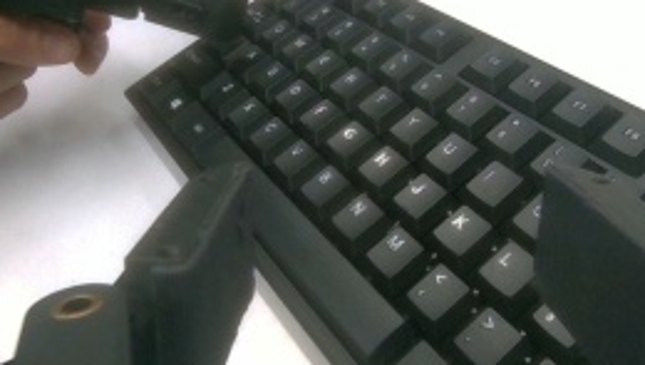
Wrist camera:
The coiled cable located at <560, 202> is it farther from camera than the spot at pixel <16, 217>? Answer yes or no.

Coiled cable not visible

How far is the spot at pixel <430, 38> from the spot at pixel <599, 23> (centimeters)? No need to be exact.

8

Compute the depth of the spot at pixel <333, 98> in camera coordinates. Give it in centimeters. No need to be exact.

22

